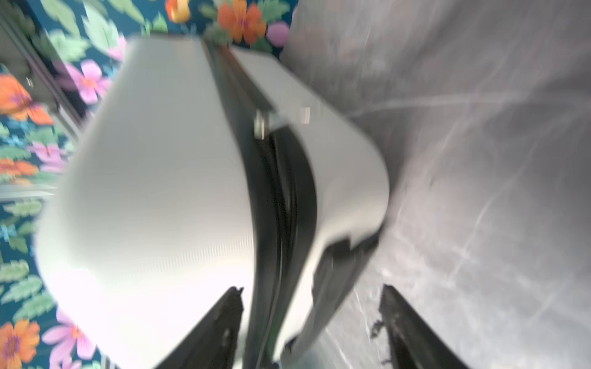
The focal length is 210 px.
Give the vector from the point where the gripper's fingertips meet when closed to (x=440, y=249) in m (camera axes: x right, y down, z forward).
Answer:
(0.099, 0.000, 0.062)

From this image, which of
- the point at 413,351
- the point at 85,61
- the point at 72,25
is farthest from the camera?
the point at 85,61

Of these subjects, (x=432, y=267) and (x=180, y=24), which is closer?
(x=432, y=267)

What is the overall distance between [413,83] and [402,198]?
89mm

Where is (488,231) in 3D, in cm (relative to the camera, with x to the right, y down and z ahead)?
(11.1, 3.1, 12.9)

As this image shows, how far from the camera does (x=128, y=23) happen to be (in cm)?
33.9

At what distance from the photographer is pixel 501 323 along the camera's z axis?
126mm

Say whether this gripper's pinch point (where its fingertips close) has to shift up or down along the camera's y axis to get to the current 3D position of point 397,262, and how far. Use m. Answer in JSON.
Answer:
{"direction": "down", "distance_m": 0.022}

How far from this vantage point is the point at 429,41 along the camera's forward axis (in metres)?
0.155

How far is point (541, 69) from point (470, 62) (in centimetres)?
3.6

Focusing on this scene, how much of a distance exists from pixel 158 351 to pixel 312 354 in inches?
12.29

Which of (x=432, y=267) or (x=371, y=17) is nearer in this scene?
(x=432, y=267)

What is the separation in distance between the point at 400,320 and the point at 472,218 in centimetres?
10.1

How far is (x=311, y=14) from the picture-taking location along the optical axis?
0.991 ft

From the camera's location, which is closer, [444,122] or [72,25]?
[444,122]

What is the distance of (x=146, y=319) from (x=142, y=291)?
0.65 inches

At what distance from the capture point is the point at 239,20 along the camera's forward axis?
0.368 metres

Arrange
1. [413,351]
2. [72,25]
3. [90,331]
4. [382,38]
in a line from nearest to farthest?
[413,351] → [90,331] → [382,38] → [72,25]

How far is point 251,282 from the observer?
4.70 inches

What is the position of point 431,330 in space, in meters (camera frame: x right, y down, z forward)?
(0.040, 0.047, 0.068)

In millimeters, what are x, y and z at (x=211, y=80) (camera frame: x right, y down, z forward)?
(-69, -65, 147)

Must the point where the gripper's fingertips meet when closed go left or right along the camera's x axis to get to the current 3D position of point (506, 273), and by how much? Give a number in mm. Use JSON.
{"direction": "right", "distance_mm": 117}

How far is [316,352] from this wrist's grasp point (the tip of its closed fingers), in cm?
32.8

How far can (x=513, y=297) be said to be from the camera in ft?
0.394

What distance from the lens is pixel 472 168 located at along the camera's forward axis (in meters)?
0.135

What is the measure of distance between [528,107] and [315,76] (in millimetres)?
240

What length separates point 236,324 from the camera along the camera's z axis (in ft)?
0.295
